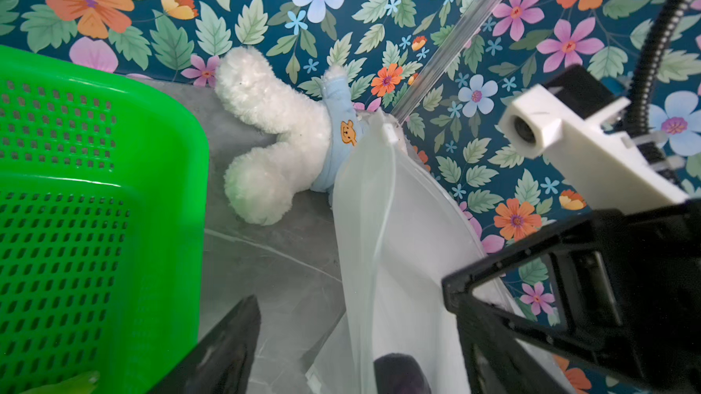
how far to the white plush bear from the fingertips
It's 26.9 cm.

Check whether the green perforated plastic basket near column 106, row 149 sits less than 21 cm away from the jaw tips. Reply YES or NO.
NO

